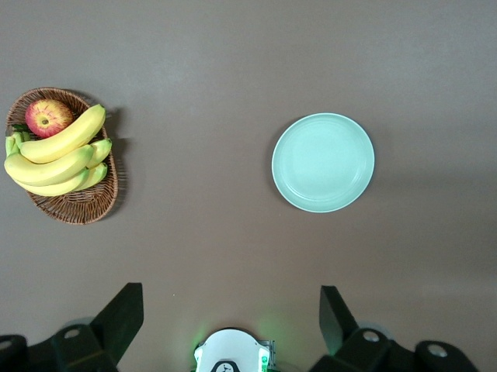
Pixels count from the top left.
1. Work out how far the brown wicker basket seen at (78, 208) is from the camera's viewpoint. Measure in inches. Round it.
around 26in
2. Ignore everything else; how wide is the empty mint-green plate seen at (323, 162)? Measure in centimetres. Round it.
around 20cm
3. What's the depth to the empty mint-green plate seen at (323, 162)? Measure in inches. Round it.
around 24in
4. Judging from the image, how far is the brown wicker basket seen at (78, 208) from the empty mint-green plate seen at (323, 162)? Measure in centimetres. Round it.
around 53cm
